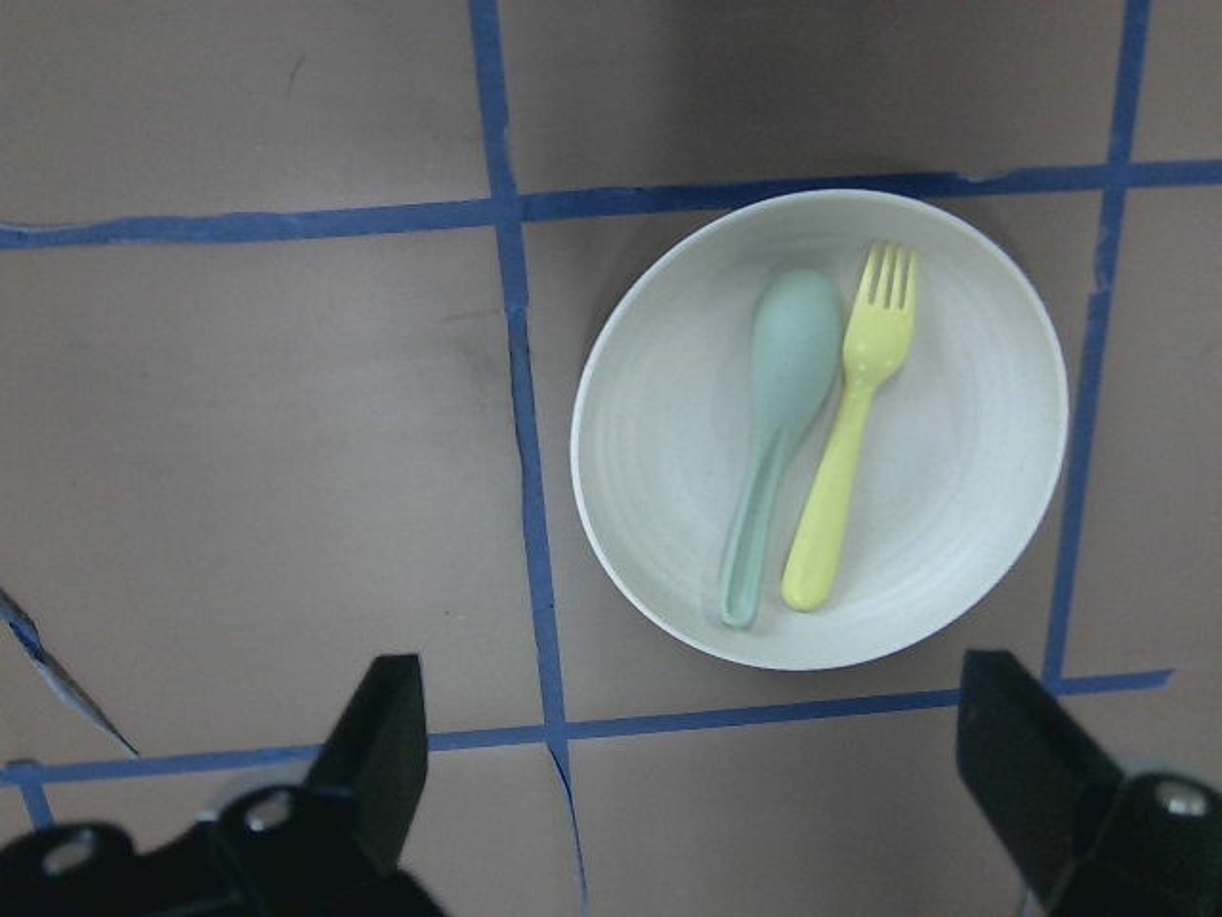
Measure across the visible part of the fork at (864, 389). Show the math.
Actual size: about 15.6 cm
Edge pixels: (807, 609), (901, 247)
Size in the image = sqrt((901 - 807)^2 + (609 - 247)^2) = 374 px
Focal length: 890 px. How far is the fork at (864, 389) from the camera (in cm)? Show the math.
Distance = focal length * actual size / size in the image = 890 * 15.6 / 374 = 37.1 cm
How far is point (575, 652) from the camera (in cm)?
40.5
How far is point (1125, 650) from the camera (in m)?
0.431
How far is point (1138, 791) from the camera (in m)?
0.101
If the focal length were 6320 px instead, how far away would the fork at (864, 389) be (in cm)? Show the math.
Distance = focal length * actual size / size in the image = 6320 * 15.6 / 374 = 263.6 cm
